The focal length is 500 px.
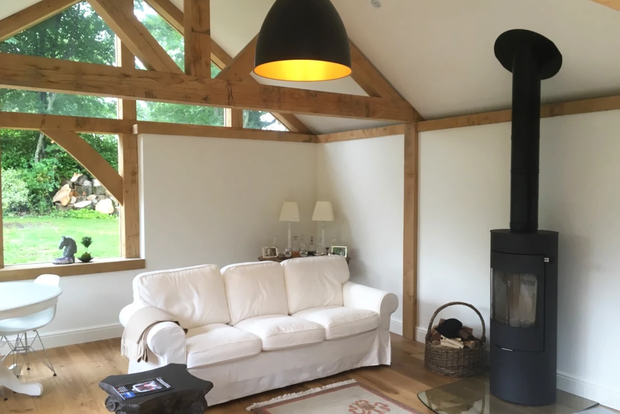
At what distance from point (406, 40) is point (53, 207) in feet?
11.8

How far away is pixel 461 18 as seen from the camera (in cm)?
352

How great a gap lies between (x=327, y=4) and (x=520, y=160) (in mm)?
1995

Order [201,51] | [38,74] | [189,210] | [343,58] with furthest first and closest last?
[189,210] > [201,51] > [38,74] > [343,58]

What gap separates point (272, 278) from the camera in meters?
4.25

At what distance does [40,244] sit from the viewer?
4738 millimetres

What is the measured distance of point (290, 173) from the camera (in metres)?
6.04

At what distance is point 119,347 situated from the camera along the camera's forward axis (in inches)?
181

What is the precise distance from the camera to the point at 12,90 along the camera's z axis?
14.7 ft

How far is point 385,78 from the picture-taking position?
183 inches

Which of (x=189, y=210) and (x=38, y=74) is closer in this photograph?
(x=38, y=74)

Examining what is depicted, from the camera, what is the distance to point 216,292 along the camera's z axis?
3947mm

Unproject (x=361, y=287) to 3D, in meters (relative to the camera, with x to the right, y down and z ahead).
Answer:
(0.46, 0.72, 4.43)

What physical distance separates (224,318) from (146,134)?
2148 millimetres

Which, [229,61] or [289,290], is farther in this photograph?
[229,61]

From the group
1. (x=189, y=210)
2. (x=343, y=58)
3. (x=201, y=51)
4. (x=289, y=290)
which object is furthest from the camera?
(x=189, y=210)

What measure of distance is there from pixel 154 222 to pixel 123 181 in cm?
51

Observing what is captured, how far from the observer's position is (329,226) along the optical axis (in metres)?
6.15

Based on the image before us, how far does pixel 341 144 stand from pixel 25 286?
3556mm

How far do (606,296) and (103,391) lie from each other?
3.64m

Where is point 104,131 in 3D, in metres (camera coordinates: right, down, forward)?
(-2.01, -0.74, 4.87)

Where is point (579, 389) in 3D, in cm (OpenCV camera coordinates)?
(196, 133, 361)

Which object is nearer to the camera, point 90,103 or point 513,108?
point 513,108
